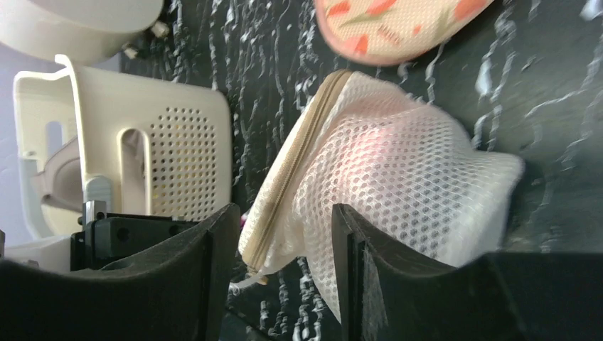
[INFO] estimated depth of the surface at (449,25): 22 cm.
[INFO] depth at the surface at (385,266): 7 cm.
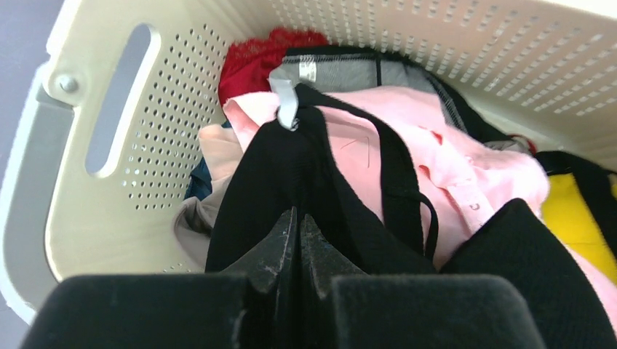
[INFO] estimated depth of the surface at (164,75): 25 cm.
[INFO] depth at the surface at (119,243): 25 cm.
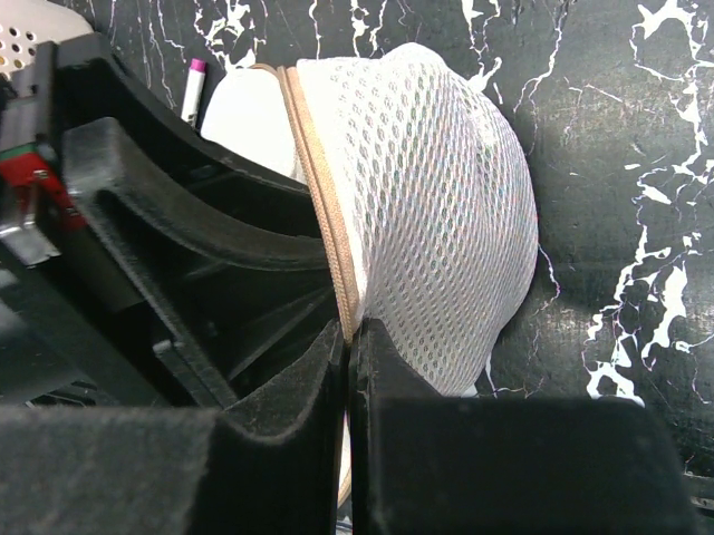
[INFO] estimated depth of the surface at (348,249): 12 cm.
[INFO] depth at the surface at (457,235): 15 cm.
